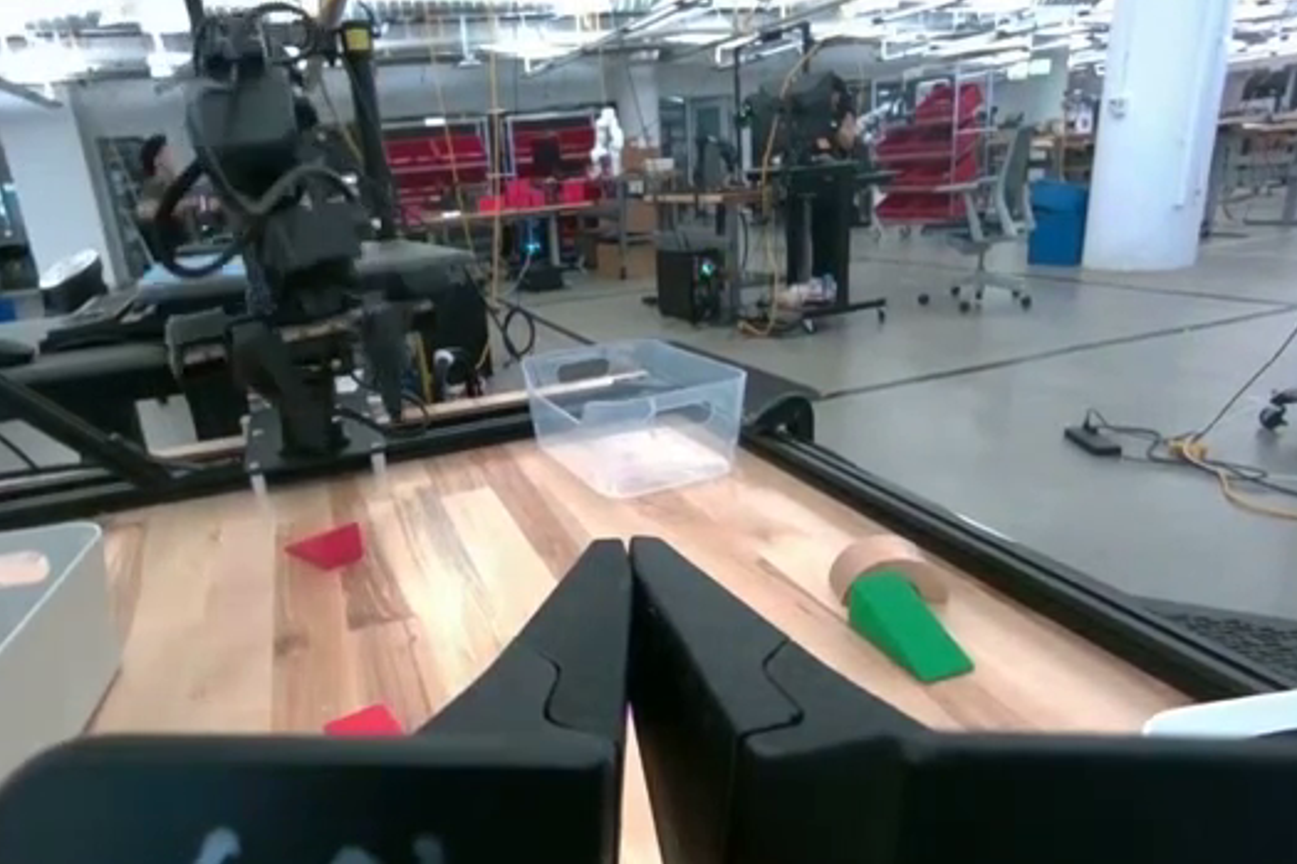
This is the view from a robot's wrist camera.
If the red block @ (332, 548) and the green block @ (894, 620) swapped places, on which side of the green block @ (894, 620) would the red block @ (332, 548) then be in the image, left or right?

right

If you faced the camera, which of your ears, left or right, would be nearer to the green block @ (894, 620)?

left

